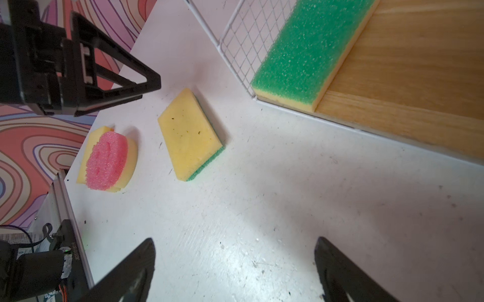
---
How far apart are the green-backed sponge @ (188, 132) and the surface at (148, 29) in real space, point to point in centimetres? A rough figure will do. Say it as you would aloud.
Forty centimetres
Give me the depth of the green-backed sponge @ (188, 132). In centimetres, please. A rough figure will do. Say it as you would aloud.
Twenty-three centimetres
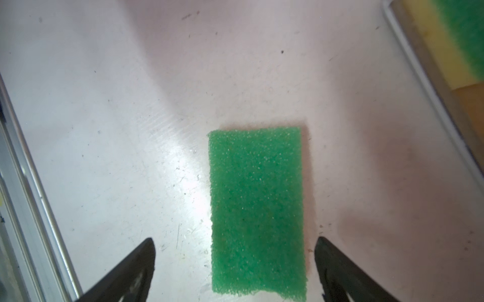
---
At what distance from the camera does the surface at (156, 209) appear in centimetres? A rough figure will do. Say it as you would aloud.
Sixteen centimetres
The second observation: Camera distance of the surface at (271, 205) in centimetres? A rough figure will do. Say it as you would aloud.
Fourteen centimetres
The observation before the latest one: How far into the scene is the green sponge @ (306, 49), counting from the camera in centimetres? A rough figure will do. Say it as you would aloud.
Sixteen centimetres
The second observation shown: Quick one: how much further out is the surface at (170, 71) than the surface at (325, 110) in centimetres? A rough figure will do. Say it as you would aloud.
Two centimetres
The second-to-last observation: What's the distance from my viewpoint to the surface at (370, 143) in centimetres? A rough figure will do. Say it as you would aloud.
Fourteen centimetres
